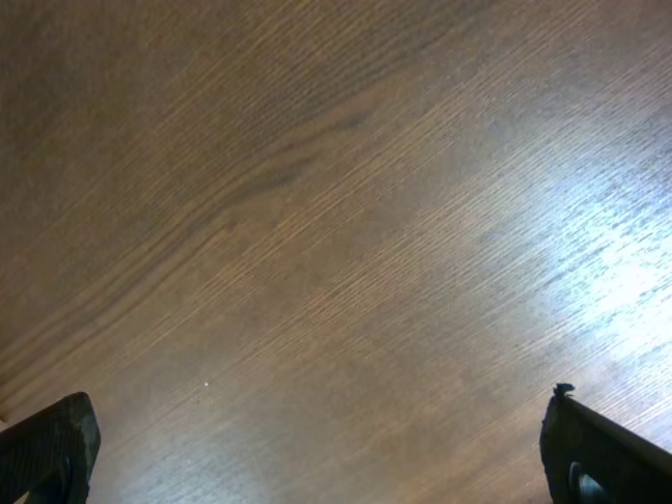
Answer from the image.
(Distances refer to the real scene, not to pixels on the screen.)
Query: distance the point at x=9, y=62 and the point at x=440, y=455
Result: 14.4 in
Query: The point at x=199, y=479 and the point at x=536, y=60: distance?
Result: 13.8 in
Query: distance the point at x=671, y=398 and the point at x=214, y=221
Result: 13.0 in
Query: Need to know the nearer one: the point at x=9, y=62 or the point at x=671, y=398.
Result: the point at x=9, y=62
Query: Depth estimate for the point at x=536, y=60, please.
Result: 9.9 in
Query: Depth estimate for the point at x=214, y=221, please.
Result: 10.6 in
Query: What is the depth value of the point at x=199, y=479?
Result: 12.9 in
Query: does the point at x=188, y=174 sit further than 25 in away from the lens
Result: no
